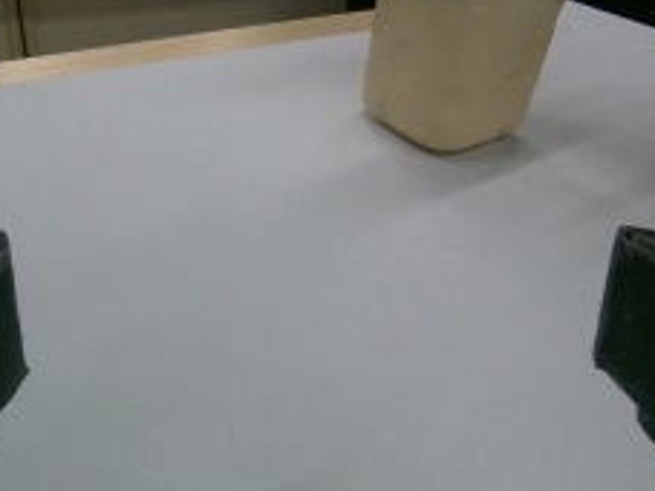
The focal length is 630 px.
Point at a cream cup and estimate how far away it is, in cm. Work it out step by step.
Location: (466, 41)
Endpoints: (374, 24), (544, 58)
Size in the image = sqrt((544 - 374)^2 + (58 - 24)^2) = 173 px
Physical size: about 9.7 cm
Depth = focal length * physical size / size in the image = 630 * 9.7 / 173 = 35.3 cm
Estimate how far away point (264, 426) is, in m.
0.21
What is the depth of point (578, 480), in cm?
19.7
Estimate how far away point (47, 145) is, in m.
0.35
